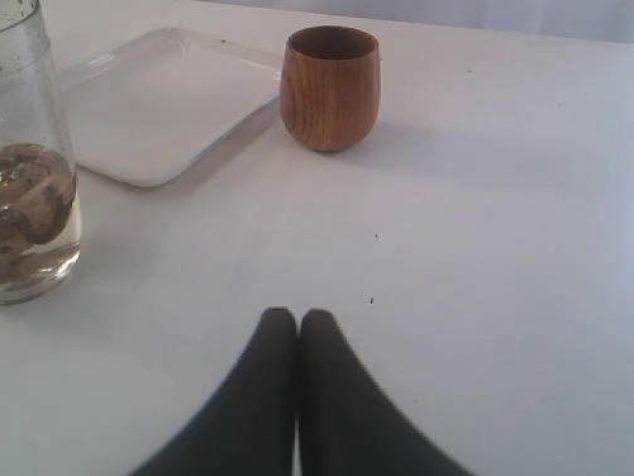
Compared with the point at <395, 3>, is the point at <165, 369> closer to the camera? Yes or no? Answer: yes
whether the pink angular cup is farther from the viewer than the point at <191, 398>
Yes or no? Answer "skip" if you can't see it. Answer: skip
